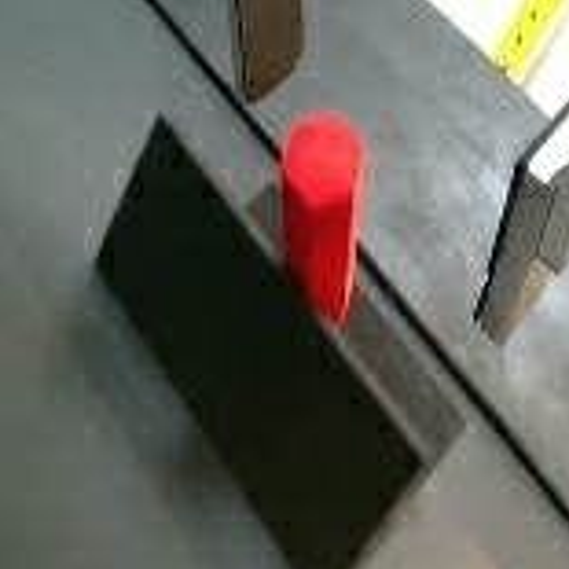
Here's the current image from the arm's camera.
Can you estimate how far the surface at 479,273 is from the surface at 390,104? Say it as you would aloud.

One hundred thirty-one millimetres

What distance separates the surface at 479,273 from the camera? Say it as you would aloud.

Four hundred one millimetres

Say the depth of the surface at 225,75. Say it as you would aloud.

Four hundred seventy-five millimetres

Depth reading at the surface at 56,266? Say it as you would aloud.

One hundred ninety-six millimetres

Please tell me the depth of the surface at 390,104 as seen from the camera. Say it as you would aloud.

Four hundred sixty-three millimetres

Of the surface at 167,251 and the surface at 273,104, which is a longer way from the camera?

The surface at 273,104

